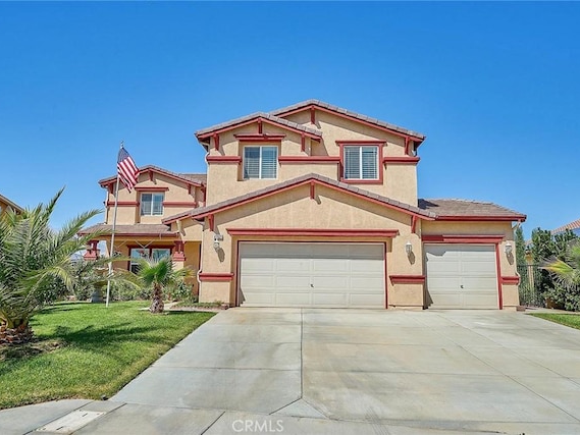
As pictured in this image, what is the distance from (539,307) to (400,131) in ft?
30.5

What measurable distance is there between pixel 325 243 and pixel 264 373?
8361mm

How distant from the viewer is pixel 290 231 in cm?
1449

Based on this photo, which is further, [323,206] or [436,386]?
[323,206]

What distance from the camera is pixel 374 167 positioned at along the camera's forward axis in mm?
17158

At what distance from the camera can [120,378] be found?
20.7ft

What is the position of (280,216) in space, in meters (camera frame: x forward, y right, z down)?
(14.68, -0.34, -0.04)

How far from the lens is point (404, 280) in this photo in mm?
14219

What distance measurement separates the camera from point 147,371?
679 centimetres

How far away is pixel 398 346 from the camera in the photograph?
336 inches

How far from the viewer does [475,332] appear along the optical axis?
10.2 metres

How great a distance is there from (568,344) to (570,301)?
7.15 meters

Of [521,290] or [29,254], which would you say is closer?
[29,254]

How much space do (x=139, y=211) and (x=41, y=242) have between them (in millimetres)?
14890

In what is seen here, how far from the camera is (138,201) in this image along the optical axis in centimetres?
2279

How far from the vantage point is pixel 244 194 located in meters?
16.6

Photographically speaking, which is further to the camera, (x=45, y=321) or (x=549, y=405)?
(x=45, y=321)

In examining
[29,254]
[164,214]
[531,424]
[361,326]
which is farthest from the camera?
[164,214]

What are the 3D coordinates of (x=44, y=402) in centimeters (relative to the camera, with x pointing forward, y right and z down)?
(542, -329, 249)

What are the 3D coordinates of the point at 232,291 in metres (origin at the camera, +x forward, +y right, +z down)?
(14.37, -2.05, 2.67)

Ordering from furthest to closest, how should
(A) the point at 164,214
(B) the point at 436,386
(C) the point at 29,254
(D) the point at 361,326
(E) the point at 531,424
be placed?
(A) the point at 164,214
(D) the point at 361,326
(C) the point at 29,254
(B) the point at 436,386
(E) the point at 531,424

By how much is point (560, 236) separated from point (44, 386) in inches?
689

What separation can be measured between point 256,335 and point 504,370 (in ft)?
17.1
